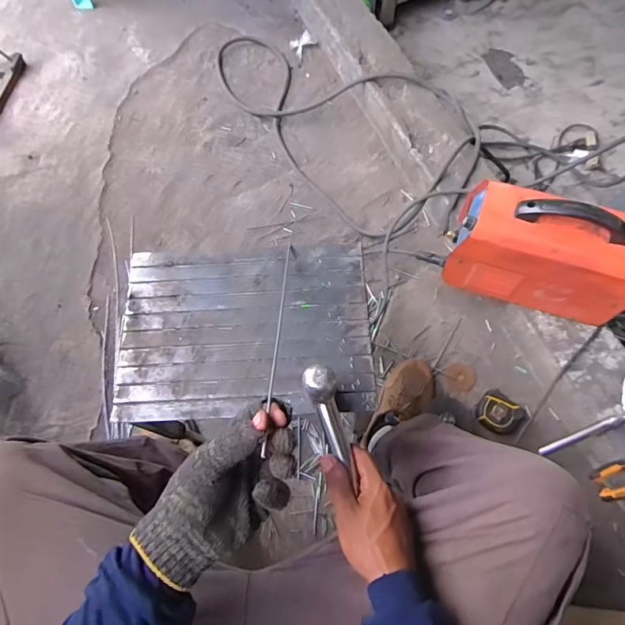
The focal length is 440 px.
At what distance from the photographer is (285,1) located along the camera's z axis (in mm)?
1504

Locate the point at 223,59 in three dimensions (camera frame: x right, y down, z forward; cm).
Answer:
(-28.9, -82.1, 142.5)

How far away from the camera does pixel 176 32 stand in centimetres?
149.4

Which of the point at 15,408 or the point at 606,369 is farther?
the point at 15,408

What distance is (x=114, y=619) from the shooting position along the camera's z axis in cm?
33.4

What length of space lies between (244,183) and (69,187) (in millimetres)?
502

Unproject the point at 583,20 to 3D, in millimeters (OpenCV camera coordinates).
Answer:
(1154, -1245, 1868)

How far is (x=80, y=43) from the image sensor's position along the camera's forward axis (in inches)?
59.43

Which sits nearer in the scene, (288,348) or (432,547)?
(432,547)

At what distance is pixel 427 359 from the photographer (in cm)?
98.9

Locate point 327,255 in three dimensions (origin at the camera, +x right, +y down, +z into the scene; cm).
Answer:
(2.2, -8.6, 65.4)

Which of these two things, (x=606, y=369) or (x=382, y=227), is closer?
(x=606, y=369)

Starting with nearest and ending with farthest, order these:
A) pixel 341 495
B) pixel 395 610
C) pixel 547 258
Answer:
pixel 395 610 → pixel 341 495 → pixel 547 258

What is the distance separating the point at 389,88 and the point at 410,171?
25.2cm

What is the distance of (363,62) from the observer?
1.241 metres

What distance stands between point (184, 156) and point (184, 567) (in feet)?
3.840

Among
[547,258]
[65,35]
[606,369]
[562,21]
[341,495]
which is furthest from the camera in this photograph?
[562,21]

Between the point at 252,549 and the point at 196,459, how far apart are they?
23.06 inches

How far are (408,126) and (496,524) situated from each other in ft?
3.219

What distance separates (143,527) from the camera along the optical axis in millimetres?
364

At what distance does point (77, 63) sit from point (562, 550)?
1796mm

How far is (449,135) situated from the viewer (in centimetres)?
110.9

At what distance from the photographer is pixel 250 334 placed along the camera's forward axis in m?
0.615
